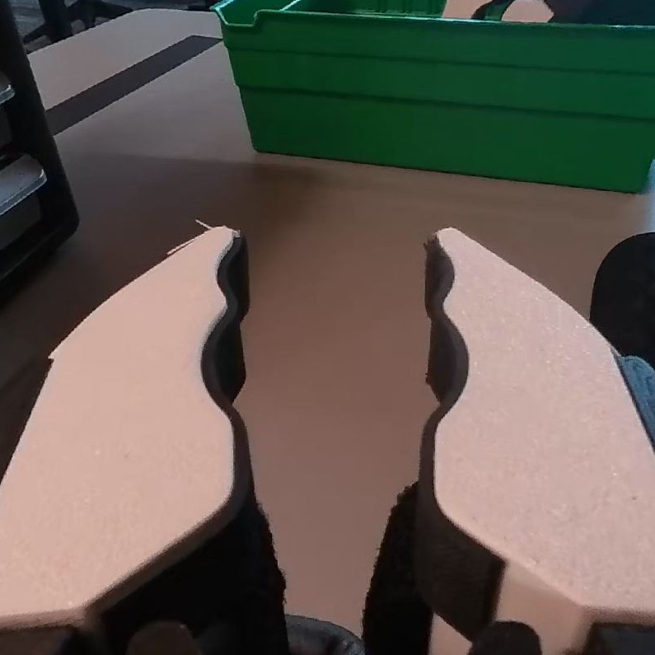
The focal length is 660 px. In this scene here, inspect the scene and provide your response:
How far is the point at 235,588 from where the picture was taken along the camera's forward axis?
0.078m

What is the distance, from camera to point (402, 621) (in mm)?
209

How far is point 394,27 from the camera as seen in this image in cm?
37.5

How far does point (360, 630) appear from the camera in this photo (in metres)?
0.209

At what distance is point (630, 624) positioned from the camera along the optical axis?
2.47 inches

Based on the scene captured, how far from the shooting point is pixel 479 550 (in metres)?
0.069

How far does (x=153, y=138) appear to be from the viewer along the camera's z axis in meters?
0.512

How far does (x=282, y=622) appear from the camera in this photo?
0.205m

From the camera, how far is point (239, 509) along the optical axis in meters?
0.073
